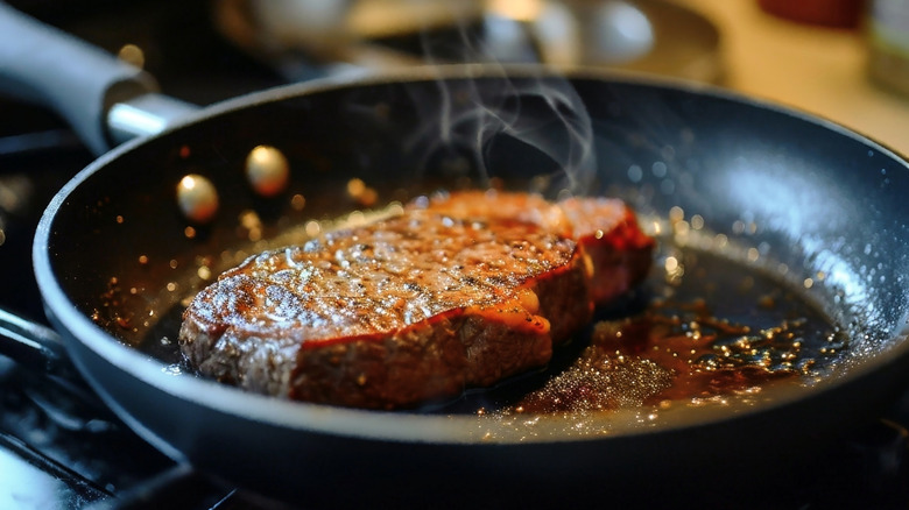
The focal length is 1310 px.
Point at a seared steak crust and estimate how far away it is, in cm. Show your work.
Pixel: (403, 304)
Opposite edges: (183, 349), (648, 252)
Apparent span = sqrt((648 - 183)**2 + (349 - 252)**2) = 475 px
Real span ~ 15.0 cm
Distance from the camera = focal length * real span / apparent span = 1310 * 15.0 / 475 = 41.4 cm
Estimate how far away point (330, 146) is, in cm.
55.4
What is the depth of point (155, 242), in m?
0.49
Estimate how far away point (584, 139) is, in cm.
56.3
